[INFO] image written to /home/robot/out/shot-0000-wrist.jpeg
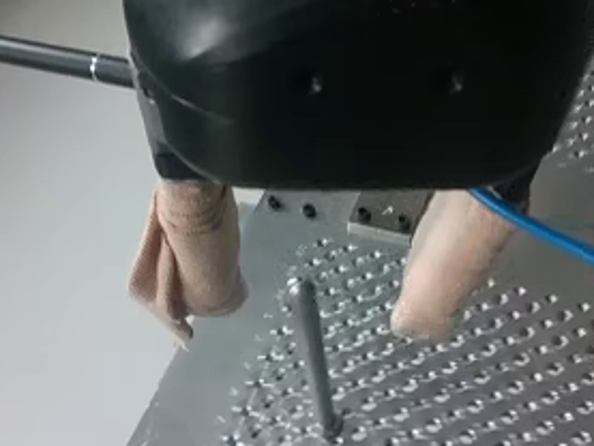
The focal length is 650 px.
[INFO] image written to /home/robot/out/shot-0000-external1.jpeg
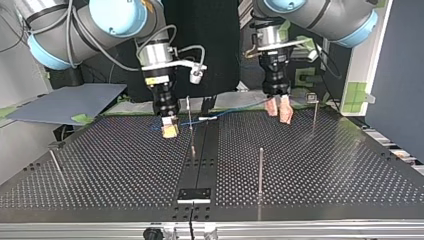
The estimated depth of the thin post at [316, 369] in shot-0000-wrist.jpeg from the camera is 33 cm.
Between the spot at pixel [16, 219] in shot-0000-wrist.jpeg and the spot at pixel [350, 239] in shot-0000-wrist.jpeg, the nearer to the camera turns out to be the spot at pixel [350, 239] in shot-0000-wrist.jpeg.
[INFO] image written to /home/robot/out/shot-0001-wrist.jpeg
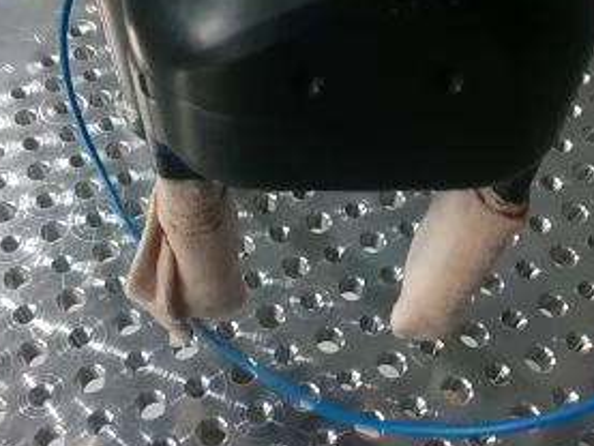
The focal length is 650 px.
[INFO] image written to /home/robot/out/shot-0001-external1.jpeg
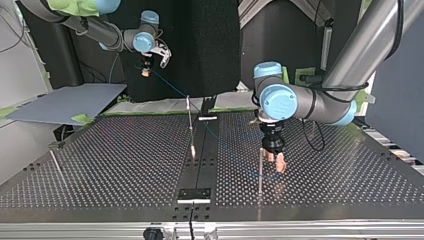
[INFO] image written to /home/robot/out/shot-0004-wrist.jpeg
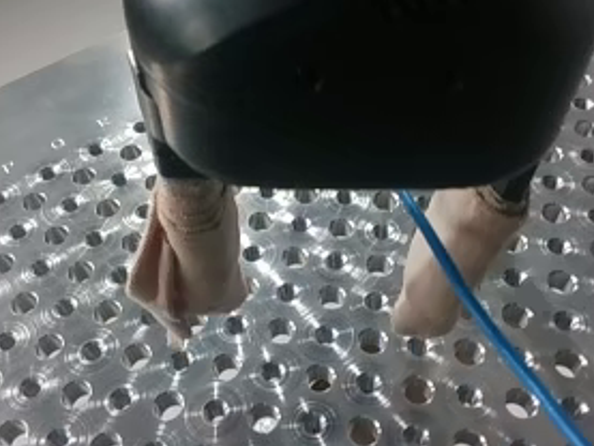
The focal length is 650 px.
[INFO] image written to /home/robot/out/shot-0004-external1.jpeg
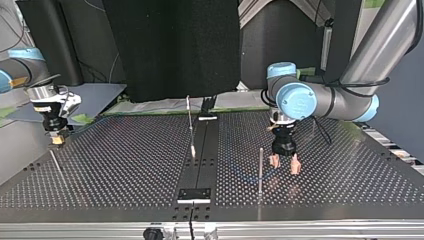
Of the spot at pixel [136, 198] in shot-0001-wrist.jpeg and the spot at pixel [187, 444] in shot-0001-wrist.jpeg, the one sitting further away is the spot at pixel [136, 198] in shot-0001-wrist.jpeg.
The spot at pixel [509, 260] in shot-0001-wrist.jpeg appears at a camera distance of 22 cm.
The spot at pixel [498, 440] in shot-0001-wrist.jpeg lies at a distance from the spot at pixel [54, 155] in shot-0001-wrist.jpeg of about 18 cm.
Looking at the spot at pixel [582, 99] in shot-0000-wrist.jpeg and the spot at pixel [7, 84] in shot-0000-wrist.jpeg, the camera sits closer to the spot at pixel [582, 99] in shot-0000-wrist.jpeg.
